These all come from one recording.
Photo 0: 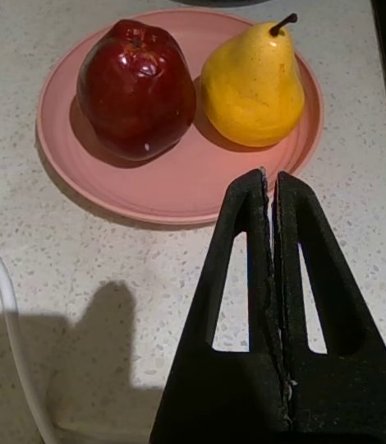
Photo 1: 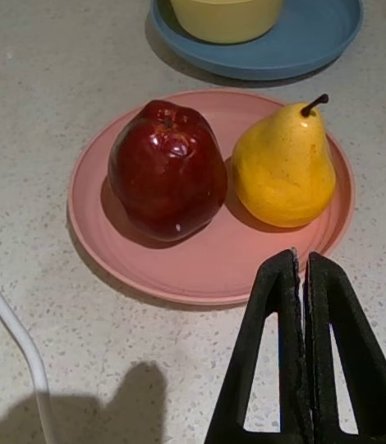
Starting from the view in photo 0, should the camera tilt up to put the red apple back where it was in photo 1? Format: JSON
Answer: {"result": "yes"}
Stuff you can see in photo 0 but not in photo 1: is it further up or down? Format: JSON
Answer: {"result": "down"}
